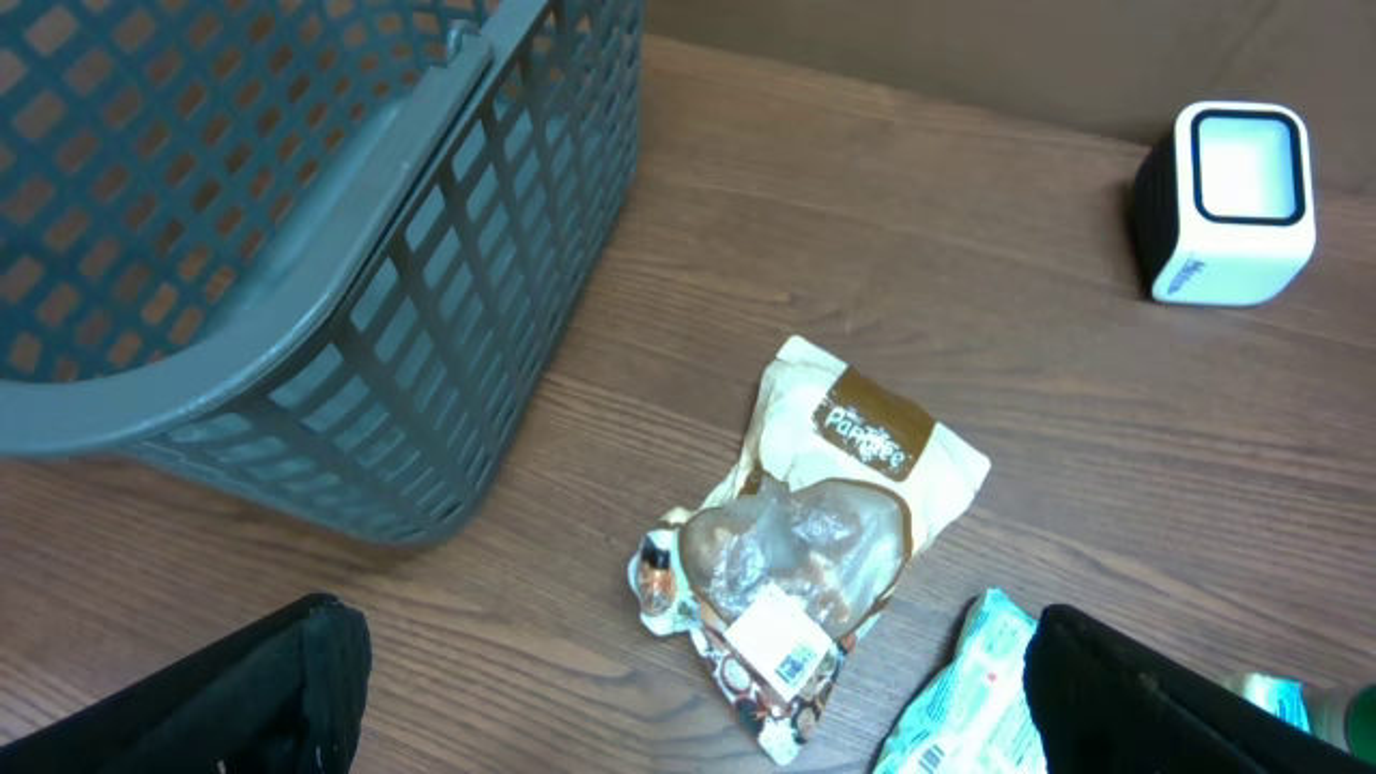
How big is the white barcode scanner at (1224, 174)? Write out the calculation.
Actual size ≈ 14.1 cm
Edges: (1224, 102), (1224, 304)
Apparent size = 304 − 102 = 202 px
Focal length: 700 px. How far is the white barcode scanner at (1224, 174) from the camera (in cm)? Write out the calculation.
Depth = focal length × actual size ÷ apparent size = 700 × 14.1 ÷ 202 = 48.9 cm
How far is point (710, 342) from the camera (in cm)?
50.3
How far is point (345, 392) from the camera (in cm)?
24.8
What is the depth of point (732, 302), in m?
0.519
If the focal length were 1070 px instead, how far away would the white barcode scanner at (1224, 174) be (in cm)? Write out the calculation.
Depth = focal length × actual size ÷ apparent size = 1070 × 14.1 ÷ 202 = 74.7 cm
